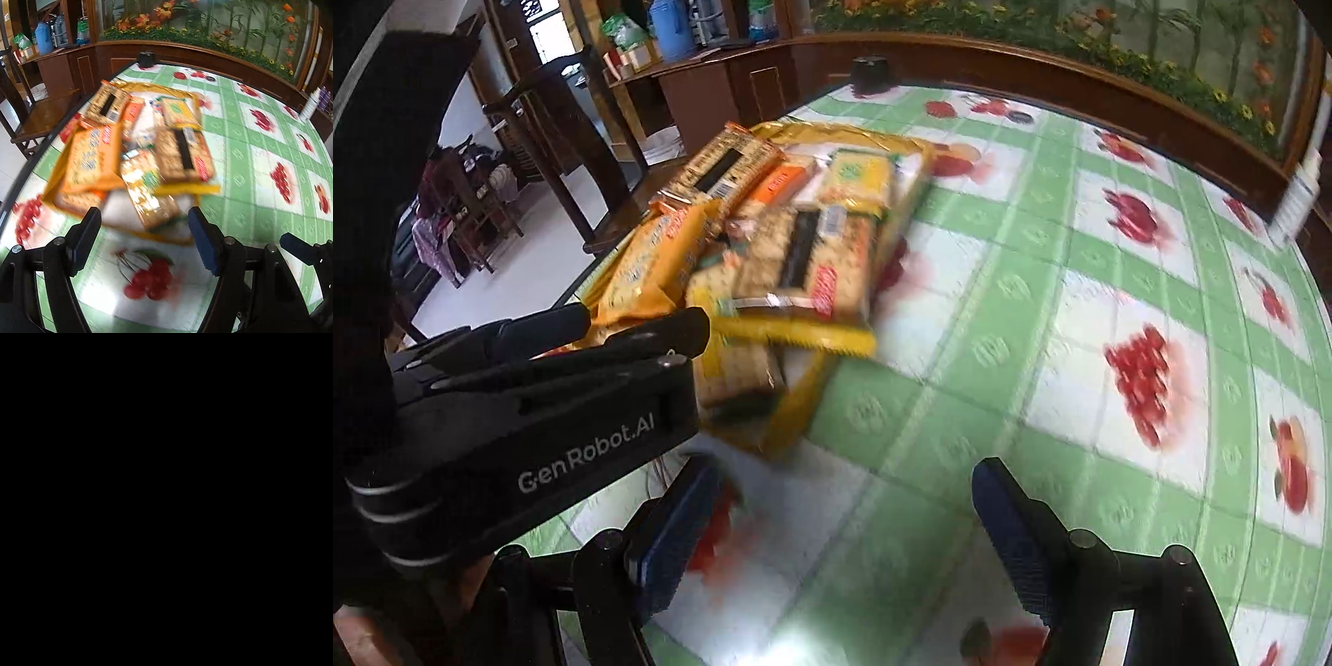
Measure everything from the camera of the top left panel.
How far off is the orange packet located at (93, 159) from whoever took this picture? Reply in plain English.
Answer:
Depth: 0.163 m.
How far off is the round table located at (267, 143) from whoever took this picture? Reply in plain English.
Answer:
Depth: 0.307 m.
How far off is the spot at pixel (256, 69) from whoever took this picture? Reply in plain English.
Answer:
Depth: 0.899 m.
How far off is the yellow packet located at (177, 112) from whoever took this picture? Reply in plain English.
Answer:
Depth: 0.238 m.
